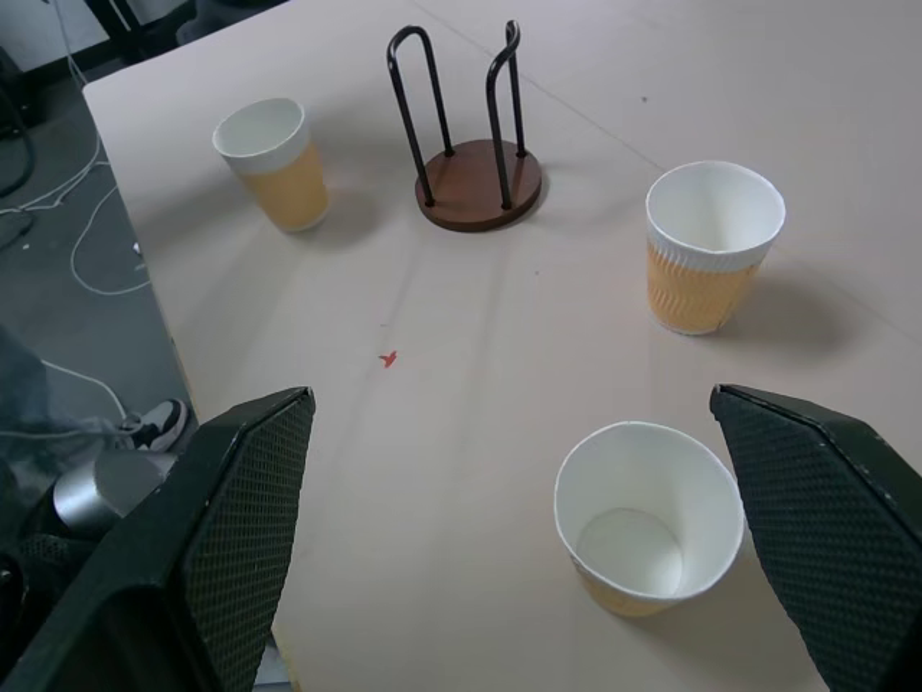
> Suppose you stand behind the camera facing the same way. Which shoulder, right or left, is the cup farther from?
left
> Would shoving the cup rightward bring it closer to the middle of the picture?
no
